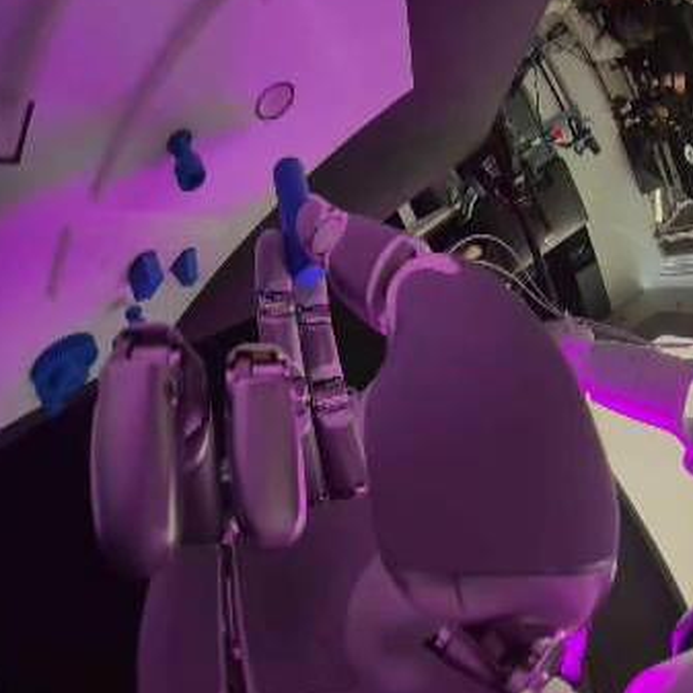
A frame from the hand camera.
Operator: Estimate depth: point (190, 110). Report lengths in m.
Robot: About 0.093m.
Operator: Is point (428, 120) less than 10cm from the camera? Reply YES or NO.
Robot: NO
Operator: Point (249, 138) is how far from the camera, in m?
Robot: It's roughly 0.136m from the lens.
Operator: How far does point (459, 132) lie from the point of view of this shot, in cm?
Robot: Depth: 35.9cm.
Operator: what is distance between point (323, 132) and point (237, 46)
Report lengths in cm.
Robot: About 10.6cm, straight-line.
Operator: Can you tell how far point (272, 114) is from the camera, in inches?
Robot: 5.1in, roughly.
